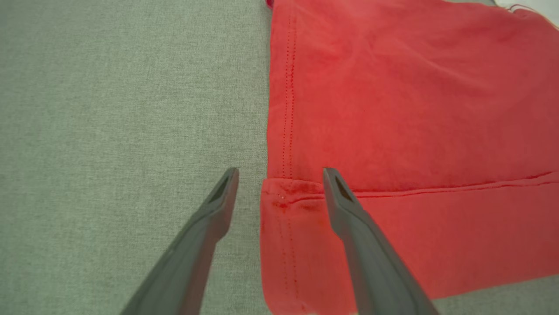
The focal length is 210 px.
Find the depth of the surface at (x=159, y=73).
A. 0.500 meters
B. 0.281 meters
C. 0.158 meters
C. 0.158 meters

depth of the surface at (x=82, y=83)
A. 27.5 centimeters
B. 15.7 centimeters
B. 15.7 centimeters

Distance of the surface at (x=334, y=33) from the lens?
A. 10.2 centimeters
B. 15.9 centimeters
B. 15.9 centimeters

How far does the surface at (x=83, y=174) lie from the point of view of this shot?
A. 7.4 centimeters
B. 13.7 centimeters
B. 13.7 centimeters

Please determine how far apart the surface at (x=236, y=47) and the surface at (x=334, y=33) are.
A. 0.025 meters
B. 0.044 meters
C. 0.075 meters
C. 0.075 meters

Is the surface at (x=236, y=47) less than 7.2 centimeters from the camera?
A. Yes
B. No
B. No

